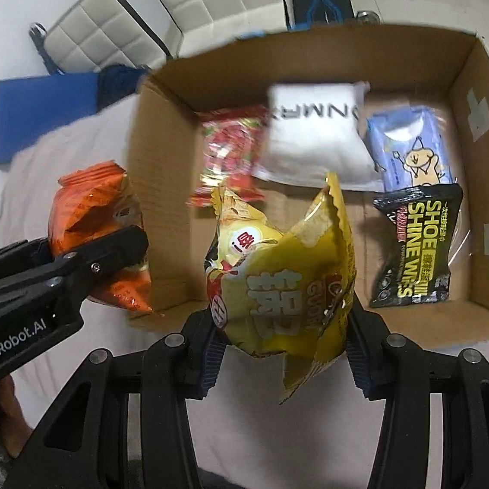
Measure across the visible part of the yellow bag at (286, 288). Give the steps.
Actual span ≈ 5.1 cm
Edge pixels: (209, 299), (355, 280)
Apparent span = √((355 − 209)² + (299 − 280)²) = 147 px
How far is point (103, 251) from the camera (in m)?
0.102
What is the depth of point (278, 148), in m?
0.241
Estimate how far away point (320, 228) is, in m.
0.083
